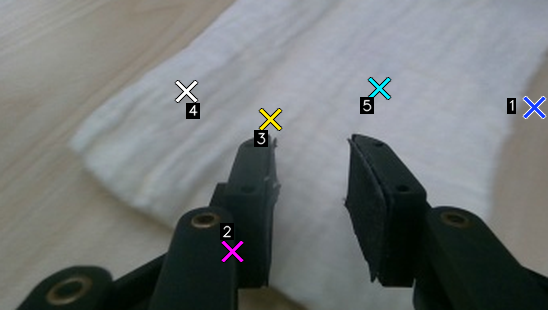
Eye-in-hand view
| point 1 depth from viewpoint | 0.185 m |
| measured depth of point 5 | 0.172 m |
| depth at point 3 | 0.152 m |
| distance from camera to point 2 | 0.063 m |
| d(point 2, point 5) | 0.134 m |
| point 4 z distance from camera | 0.151 m |
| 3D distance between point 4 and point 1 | 0.183 m |
